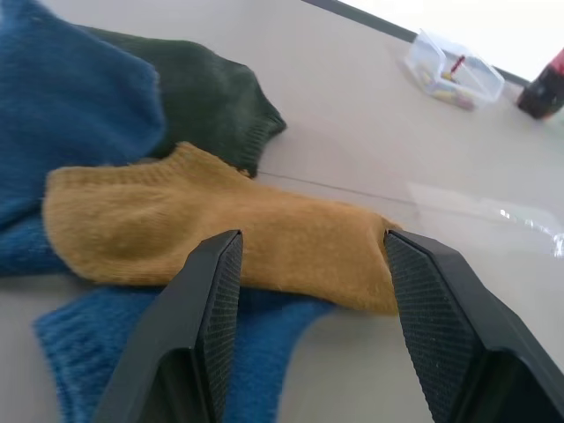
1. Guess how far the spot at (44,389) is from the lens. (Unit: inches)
About 4.3 in.
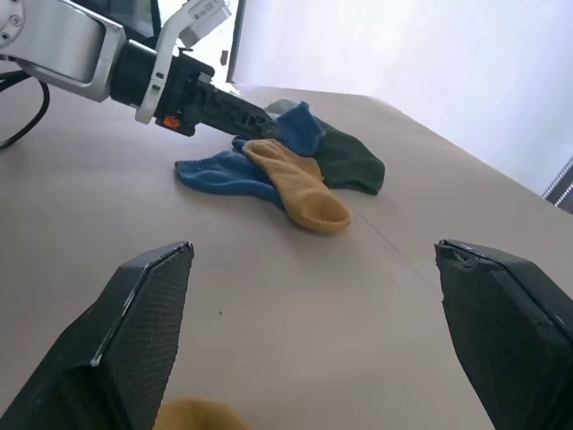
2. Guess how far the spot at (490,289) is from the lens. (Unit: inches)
About 2.9 in.
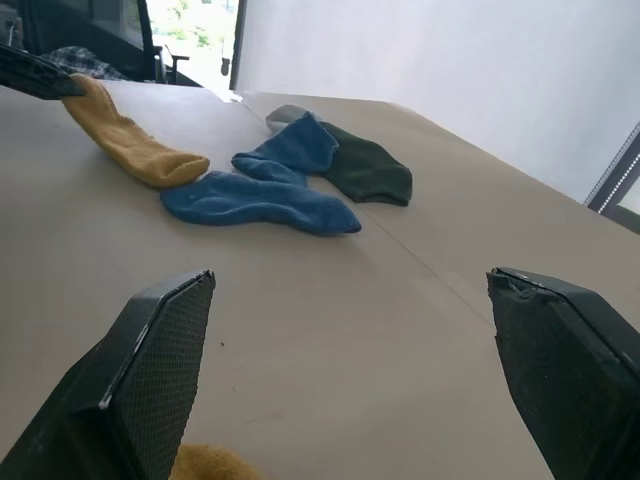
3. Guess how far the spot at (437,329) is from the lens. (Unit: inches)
About 11.5 in.
